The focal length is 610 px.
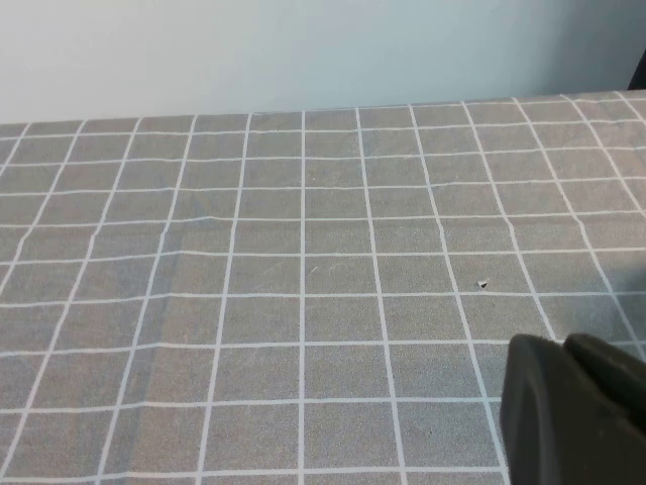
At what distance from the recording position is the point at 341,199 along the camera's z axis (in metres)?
0.486

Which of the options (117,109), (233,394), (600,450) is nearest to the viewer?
(600,450)

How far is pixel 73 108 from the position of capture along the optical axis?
0.639 m

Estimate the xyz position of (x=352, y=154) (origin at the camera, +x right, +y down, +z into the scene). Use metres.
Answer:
(0.029, -0.089, 0.532)

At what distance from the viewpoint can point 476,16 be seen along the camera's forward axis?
629 millimetres

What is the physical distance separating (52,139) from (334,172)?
0.260 meters

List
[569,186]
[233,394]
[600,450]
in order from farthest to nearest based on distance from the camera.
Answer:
[569,186] → [233,394] → [600,450]

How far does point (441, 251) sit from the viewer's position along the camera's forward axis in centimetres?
43.8

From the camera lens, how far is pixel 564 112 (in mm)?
567

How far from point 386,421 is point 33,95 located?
50.2 cm

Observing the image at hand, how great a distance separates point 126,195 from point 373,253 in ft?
0.684

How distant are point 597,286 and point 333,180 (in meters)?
0.214

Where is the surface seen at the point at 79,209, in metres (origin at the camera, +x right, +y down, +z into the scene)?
(-0.188, -0.037, 0.484)

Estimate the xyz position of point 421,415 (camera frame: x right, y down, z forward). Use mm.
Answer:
(56, 88, 339)

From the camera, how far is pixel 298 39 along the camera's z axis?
24.44 inches

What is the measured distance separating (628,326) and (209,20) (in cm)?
45.8

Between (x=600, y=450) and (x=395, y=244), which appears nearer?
(x=600, y=450)

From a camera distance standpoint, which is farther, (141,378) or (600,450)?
(141,378)

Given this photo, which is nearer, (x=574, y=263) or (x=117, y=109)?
(x=574, y=263)

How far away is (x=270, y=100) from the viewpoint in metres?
0.660

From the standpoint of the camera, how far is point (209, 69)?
0.629 meters

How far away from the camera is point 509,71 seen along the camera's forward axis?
2.212 feet

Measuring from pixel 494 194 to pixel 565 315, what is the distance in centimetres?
13.0
